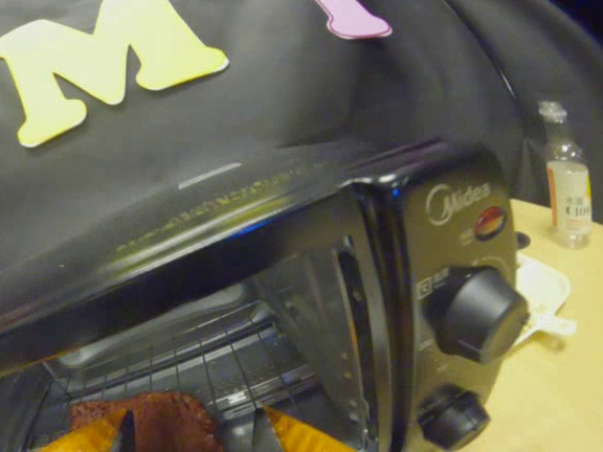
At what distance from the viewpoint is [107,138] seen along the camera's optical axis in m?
0.42

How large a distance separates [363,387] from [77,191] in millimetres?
467

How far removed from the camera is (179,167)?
1.523ft

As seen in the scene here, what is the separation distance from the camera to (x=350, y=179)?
0.08 metres

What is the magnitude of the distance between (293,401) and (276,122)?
0.45 meters

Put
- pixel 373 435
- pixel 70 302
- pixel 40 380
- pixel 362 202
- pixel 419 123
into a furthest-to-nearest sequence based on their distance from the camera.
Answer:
pixel 419 123, pixel 40 380, pixel 373 435, pixel 362 202, pixel 70 302

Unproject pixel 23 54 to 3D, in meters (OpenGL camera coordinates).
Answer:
(-0.415, 0.378, -0.352)

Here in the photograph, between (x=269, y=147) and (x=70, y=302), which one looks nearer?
(x=70, y=302)

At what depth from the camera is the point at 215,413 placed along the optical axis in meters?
0.20

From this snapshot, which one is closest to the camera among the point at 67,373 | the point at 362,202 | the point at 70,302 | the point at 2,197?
the point at 70,302

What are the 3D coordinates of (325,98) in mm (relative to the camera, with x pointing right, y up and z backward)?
(55, 250, -542)

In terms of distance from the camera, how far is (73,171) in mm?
405

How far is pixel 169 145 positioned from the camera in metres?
0.46

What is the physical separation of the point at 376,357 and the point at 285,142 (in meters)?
0.46

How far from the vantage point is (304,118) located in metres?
0.53

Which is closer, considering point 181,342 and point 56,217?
point 181,342

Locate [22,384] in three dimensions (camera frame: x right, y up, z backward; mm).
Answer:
(-234, -154, -184)

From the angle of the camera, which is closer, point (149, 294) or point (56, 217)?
point (149, 294)

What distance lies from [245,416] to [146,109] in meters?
0.47

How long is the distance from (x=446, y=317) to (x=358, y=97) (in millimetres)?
559

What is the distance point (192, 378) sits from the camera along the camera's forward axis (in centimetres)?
24.3

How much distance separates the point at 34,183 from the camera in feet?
1.25

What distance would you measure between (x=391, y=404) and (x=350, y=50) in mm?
637
